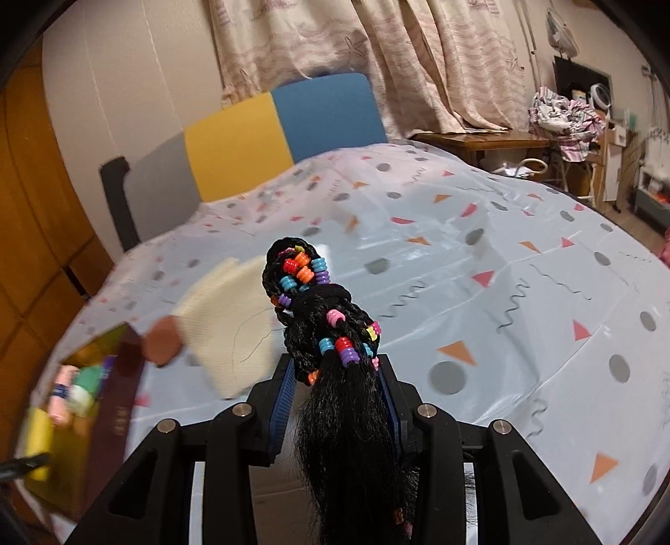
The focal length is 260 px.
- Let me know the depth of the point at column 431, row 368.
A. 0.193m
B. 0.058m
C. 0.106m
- A
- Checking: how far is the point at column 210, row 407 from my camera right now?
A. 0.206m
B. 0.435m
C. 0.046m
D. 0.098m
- A
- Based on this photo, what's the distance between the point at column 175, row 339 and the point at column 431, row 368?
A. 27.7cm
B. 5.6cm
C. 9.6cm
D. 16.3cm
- A
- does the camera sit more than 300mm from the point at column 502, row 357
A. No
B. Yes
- A
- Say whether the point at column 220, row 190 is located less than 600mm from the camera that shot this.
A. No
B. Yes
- A
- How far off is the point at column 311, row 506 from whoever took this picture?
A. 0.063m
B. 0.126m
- B
